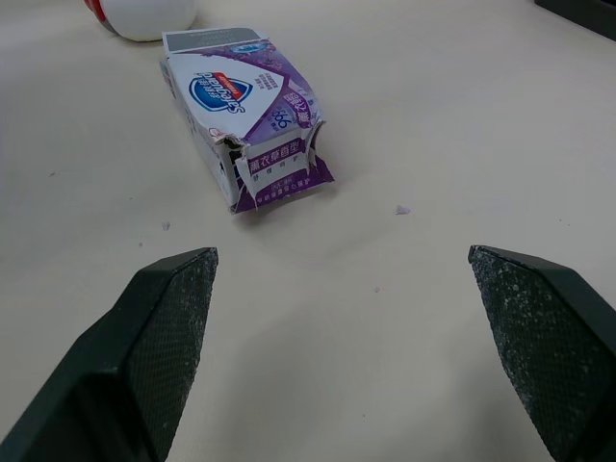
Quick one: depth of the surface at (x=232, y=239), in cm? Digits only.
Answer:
16.9
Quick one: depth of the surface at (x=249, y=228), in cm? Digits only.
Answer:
17.3
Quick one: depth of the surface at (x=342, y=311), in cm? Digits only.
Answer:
14.2
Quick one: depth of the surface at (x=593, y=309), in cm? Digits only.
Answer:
6.4
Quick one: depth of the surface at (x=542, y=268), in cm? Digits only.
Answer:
7.6
